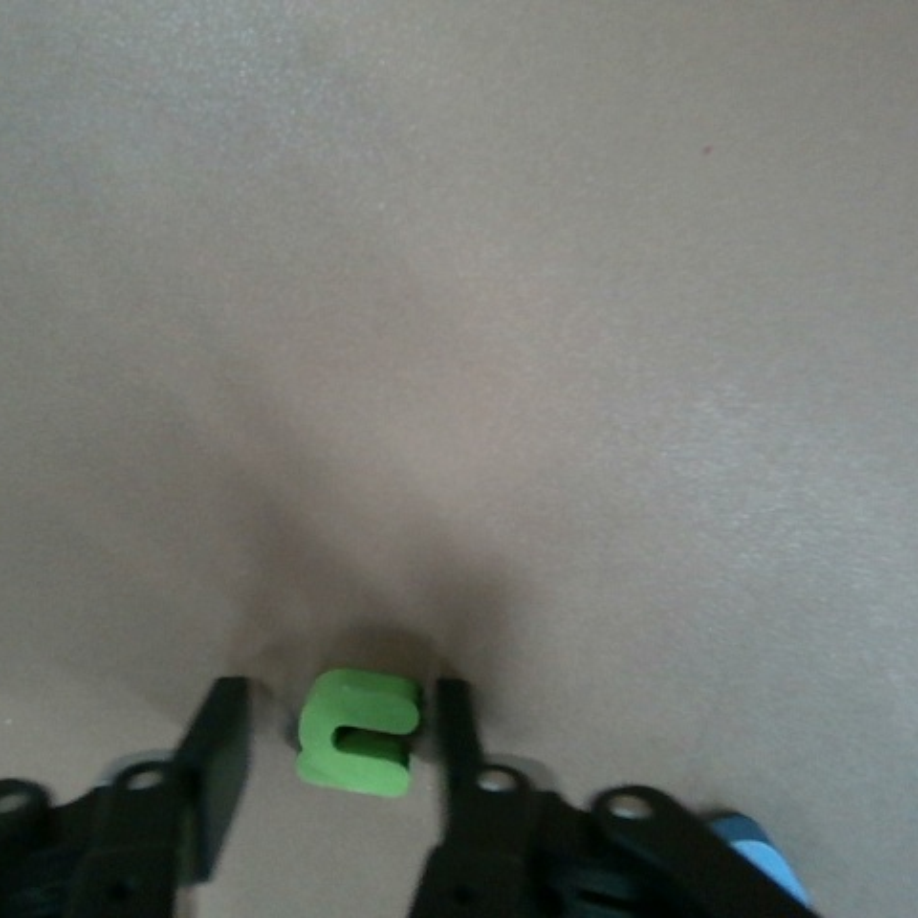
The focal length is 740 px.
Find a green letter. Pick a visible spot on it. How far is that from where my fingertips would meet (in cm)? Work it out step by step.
Where the fingertips would meet: at (336, 747), depth ≈ 16.4 cm
Green letter: at (360, 729), depth ≈ 15.5 cm
Forward = object depth - fingertip depth = 15.5 - 16.4 = -0.9 cm
Right of the fingertips ≈ 0.6 cm
Down from the fingertips ≈ -0.7 cm
Distance = √(forward² + right² + down²) = √((-0.9)² + 0.6² + (-0.7)²) = 1.3 cm
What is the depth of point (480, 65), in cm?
13.1
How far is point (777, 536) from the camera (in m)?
0.143
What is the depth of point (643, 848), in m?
0.099
